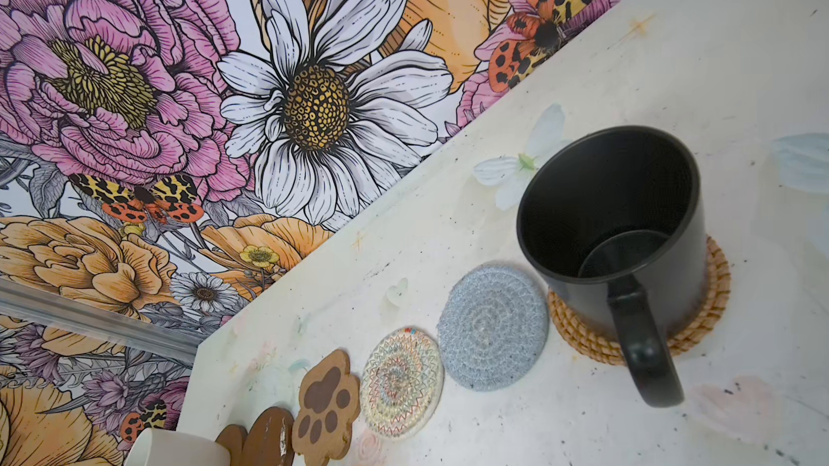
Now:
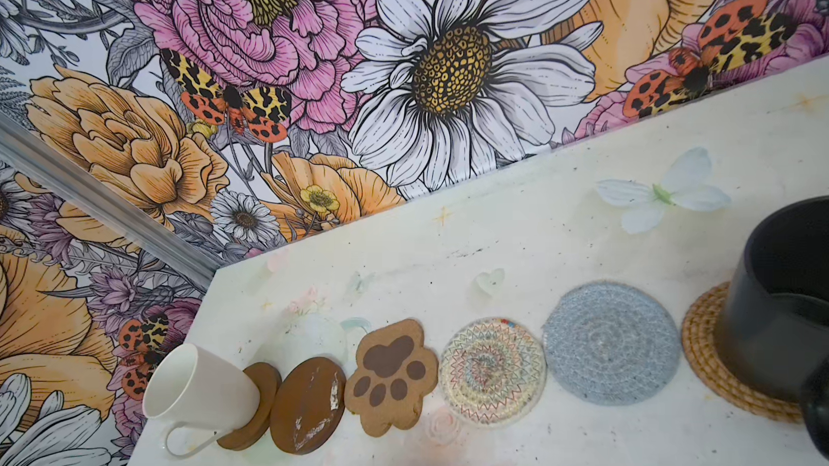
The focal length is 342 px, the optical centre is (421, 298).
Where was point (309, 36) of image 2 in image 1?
[181, 123]
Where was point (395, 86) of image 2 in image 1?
[273, 139]
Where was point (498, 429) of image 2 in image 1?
[409, 439]
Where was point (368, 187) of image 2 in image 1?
[295, 232]
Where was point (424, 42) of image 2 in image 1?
[279, 93]
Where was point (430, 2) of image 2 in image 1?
[267, 58]
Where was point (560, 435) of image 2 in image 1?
[458, 431]
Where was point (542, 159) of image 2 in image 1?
[432, 158]
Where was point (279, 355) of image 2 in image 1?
[246, 414]
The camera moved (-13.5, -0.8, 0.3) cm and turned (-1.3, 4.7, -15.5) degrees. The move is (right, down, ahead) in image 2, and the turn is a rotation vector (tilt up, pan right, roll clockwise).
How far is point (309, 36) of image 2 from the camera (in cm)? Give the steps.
Match in image 1: (181, 123)
Lens distortion: small, but non-square pixels can throw off triangulation
Depth by eye ≈ 38.9 cm
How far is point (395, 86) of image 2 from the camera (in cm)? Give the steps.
Match in image 1: (273, 139)
Lens distortion: small, but non-square pixels can throw off triangulation
Depth by eye ≈ 42.5 cm
